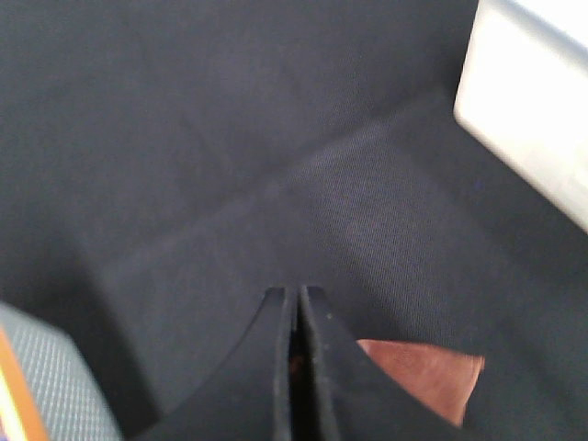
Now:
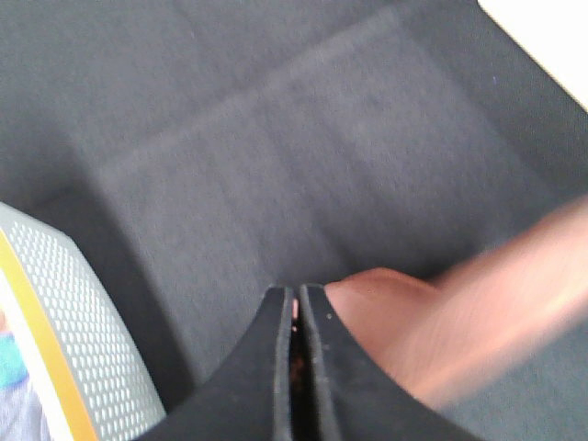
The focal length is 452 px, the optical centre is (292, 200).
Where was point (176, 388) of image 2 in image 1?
out of view
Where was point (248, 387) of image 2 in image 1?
on the gripper
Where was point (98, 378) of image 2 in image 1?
out of view
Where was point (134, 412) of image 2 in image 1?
out of view
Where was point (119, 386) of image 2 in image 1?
out of view
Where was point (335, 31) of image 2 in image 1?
[328, 141]
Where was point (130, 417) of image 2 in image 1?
out of view
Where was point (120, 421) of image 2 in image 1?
out of view
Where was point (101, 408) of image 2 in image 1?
out of view
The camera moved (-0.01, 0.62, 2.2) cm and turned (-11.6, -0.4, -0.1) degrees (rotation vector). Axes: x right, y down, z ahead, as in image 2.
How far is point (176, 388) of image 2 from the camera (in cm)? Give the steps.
Match in image 1: out of view, so can't triangulate
Depth: about 45.0 cm
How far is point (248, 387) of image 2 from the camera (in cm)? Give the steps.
Match in image 1: it moves with the camera, so can't triangulate
Depth: about 7.3 cm
